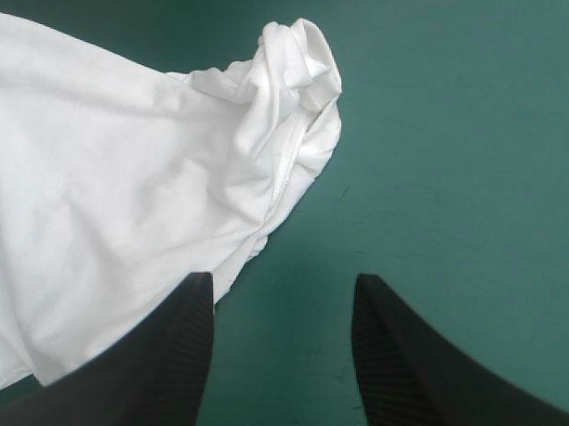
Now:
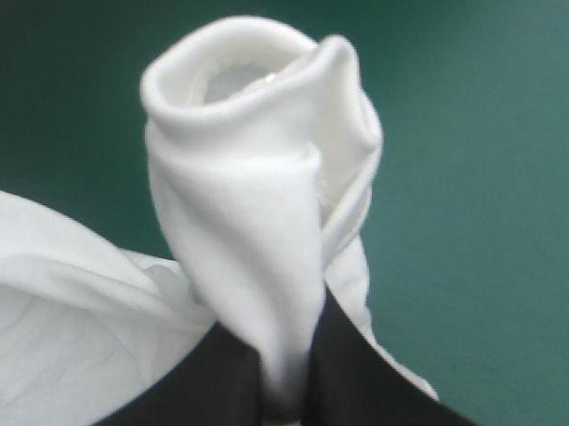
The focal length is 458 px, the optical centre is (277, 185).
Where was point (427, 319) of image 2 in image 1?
[375, 150]
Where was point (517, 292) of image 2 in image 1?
[459, 124]
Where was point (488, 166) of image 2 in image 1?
out of view
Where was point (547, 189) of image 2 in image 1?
[499, 23]
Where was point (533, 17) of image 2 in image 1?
out of view
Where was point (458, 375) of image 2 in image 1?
[400, 197]
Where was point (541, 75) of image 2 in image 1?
out of view
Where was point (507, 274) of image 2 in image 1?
[452, 107]
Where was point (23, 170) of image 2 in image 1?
out of view
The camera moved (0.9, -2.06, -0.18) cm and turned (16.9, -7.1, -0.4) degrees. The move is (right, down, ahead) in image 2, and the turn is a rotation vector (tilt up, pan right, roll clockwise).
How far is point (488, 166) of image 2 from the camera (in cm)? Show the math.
In image 1: out of view, so can't triangulate
Depth by eye ≈ 36.7 cm
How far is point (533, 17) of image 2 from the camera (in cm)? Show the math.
In image 1: out of view, so can't triangulate
Depth by eye ≈ 42.3 cm
